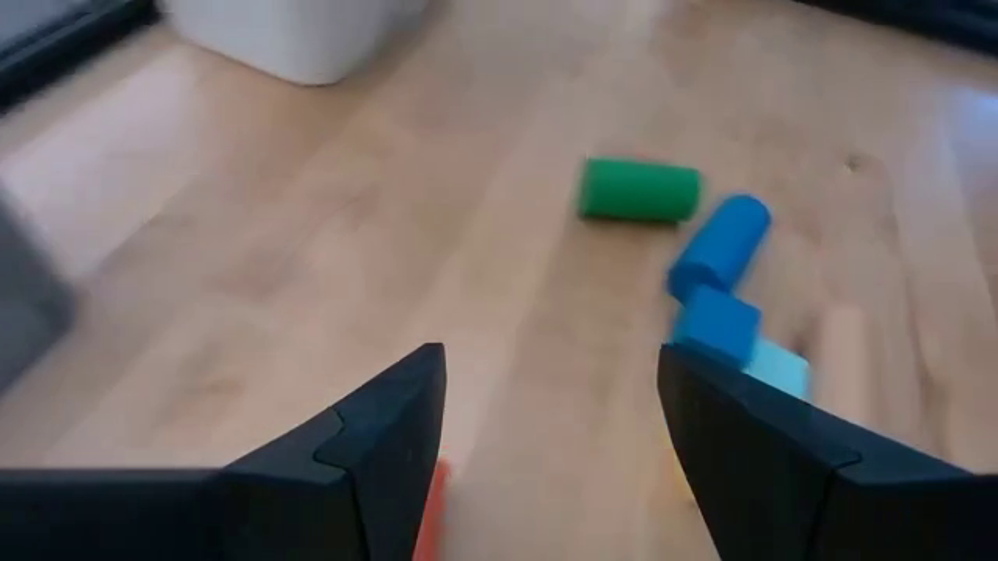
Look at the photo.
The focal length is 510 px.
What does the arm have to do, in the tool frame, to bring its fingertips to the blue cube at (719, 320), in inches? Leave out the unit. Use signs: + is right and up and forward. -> (3.2, -1.2, 3.9)
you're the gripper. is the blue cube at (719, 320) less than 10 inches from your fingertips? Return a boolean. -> True
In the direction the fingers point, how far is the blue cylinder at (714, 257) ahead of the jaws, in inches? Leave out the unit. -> 5.1
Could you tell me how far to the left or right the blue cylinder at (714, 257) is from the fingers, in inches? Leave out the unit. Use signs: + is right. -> 3.5
